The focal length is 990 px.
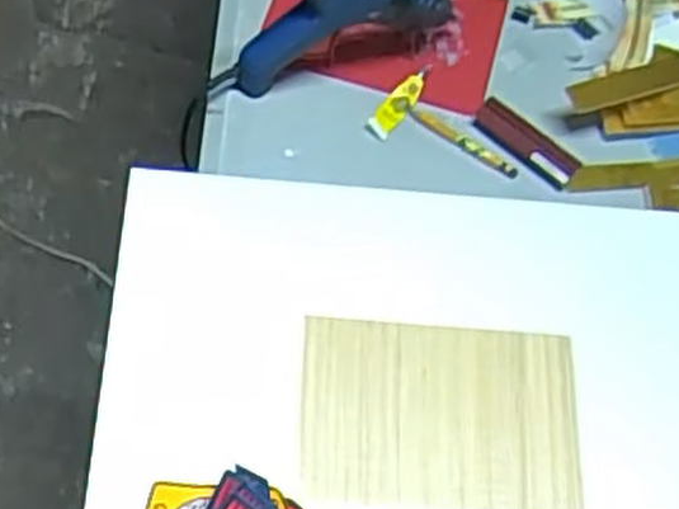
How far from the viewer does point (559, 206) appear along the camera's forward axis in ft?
2.614

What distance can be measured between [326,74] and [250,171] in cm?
11.2

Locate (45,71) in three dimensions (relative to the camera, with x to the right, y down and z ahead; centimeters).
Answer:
(-51.0, -31.6, 170.4)

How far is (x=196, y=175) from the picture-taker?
761 mm

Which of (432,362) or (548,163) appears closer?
(432,362)

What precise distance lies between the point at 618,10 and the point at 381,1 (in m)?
0.255

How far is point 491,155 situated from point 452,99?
64mm

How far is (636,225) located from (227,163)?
0.325 metres

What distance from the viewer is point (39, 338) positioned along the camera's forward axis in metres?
1.422

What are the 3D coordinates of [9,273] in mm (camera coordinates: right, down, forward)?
(-502, 28, 1471)

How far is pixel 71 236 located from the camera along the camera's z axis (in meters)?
1.534

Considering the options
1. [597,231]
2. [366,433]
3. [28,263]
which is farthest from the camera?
[28,263]

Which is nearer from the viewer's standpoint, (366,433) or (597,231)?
(366,433)

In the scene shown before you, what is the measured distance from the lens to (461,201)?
0.793m

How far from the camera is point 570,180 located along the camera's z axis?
2.645 feet

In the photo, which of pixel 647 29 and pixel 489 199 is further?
pixel 647 29

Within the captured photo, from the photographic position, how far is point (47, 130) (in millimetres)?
1617

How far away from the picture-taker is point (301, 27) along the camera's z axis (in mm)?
774

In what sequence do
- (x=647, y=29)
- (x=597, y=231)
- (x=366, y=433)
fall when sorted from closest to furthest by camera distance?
(x=366, y=433)
(x=597, y=231)
(x=647, y=29)

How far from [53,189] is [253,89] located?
0.881 metres

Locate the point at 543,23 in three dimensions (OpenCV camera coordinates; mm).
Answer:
(179, -202, 903)

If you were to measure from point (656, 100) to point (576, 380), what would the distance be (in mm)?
261

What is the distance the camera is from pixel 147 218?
2.420 ft
